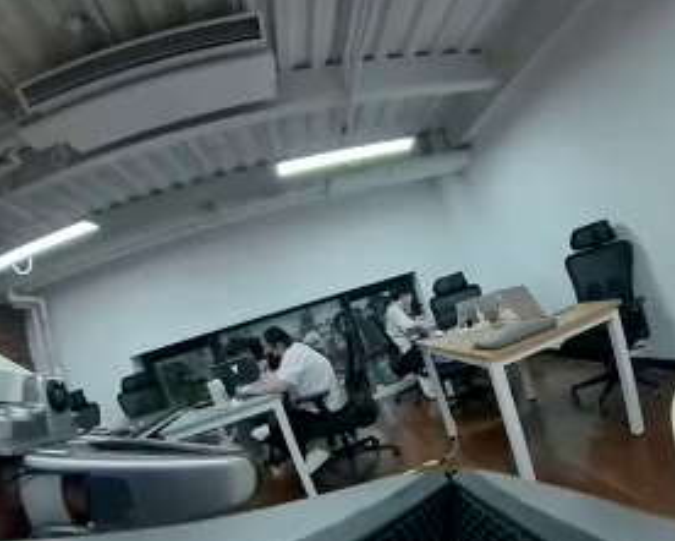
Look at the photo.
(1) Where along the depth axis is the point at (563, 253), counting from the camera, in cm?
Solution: 250.8 centimeters or so.
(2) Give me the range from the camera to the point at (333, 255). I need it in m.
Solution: Around 4.088 meters.
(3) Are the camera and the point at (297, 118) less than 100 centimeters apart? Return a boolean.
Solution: False
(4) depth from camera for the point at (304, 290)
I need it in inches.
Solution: 160.4 inches from the camera.
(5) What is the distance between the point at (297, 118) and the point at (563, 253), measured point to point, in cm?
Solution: About 251.7 centimeters.
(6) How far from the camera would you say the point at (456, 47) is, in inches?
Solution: Roughly 99.3 inches from the viewpoint.
